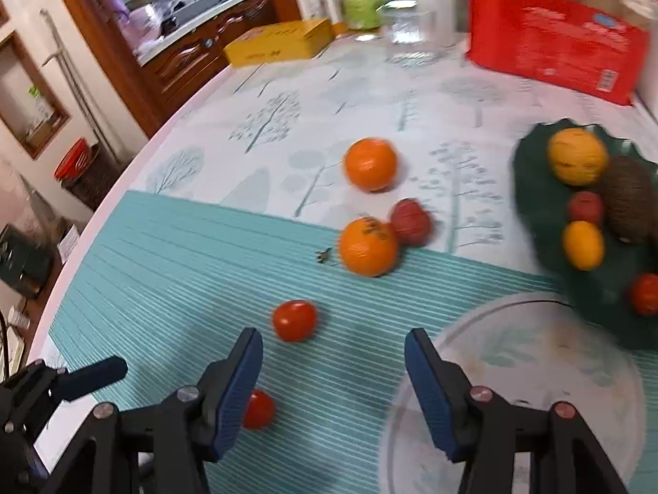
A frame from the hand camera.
1. need width of the tomato at (x=292, y=319)
Approximately 2.8 centimetres.
2. Estimate the distance from the camera to the tomato at (x=292, y=319).
Around 18.4 centimetres.
